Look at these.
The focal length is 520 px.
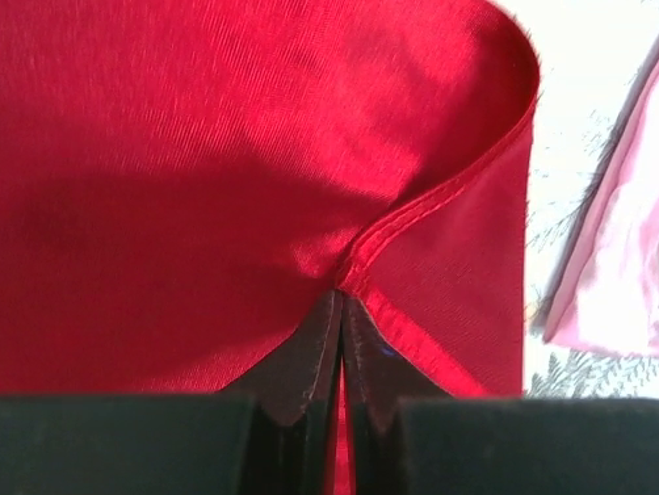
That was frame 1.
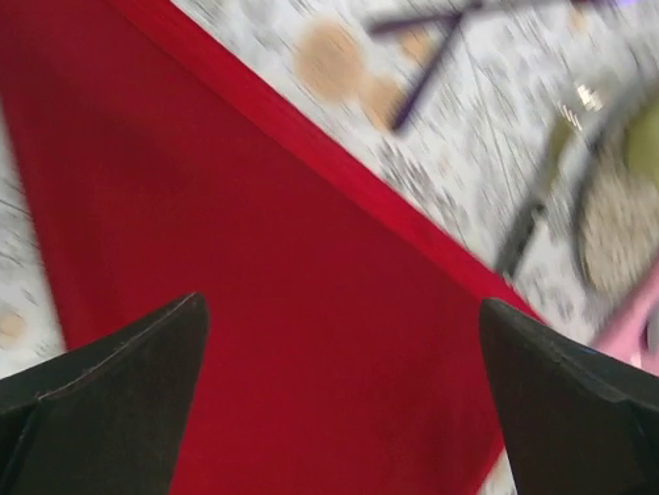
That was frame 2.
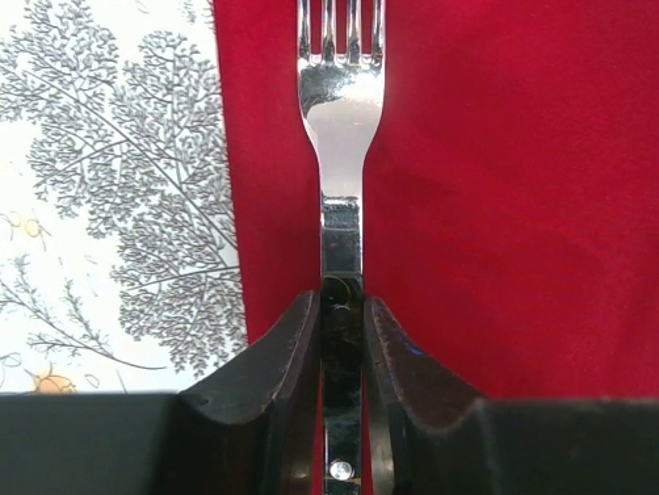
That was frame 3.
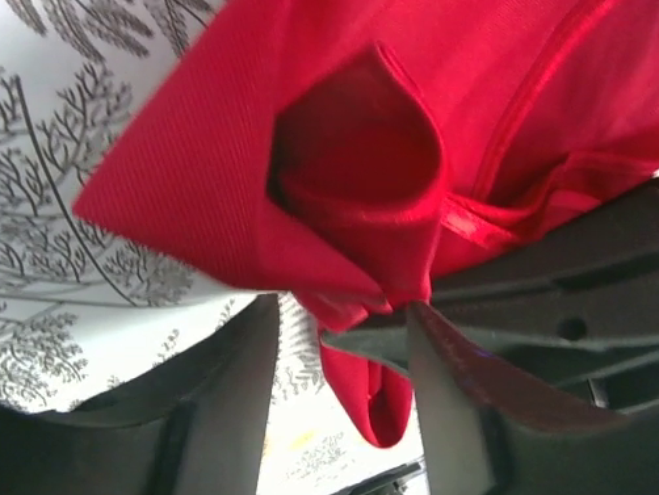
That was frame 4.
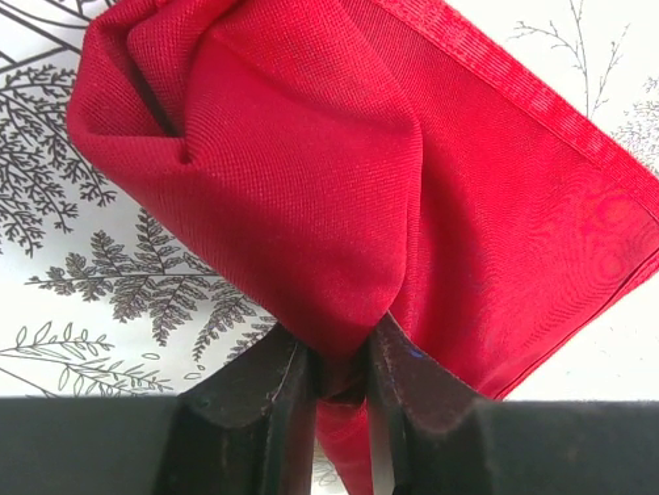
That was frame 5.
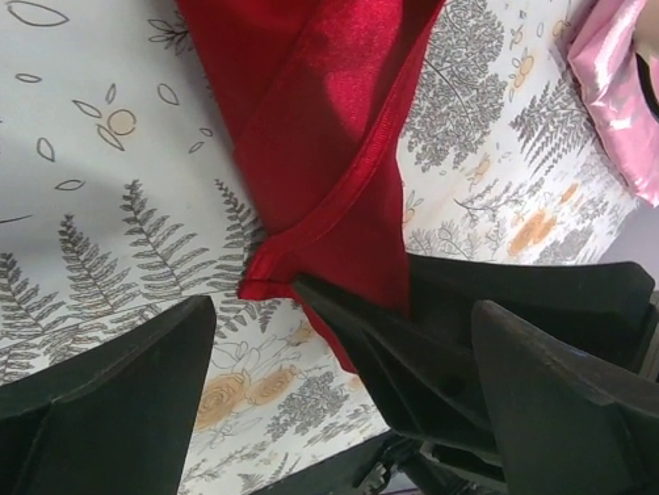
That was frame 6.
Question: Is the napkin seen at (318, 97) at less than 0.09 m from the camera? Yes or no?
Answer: No

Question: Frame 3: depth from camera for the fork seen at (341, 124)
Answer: Roughly 0.142 m.

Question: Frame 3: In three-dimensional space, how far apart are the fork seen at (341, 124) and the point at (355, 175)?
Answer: Best guess: 0.015 m.

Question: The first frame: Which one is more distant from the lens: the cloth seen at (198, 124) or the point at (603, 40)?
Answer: The point at (603, 40), by depth.

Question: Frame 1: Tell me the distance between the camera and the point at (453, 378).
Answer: It's roughly 0.180 m from the lens.

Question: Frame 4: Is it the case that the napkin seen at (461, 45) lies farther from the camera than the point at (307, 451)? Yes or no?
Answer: No

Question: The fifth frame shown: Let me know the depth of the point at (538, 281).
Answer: It's about 0.179 m away.

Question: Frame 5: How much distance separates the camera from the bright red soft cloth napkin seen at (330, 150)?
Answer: I'd say 0.109 m.

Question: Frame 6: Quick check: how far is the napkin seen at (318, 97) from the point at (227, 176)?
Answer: Just about 0.051 m.

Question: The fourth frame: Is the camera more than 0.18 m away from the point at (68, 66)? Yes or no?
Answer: No

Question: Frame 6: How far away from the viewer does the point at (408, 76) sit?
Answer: Maybe 0.135 m.

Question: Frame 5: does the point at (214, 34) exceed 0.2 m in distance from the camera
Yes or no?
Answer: No

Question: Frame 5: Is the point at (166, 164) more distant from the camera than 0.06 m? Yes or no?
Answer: Yes

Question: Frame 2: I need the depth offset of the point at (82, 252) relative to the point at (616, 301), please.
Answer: -0.191 m, approximately.

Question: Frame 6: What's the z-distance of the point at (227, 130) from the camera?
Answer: The camera is 0.150 m from the point at (227, 130).

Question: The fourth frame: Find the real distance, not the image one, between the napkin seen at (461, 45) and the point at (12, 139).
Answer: roughly 0.100 m

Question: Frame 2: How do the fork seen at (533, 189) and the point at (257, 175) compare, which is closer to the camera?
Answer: That would be the point at (257, 175).

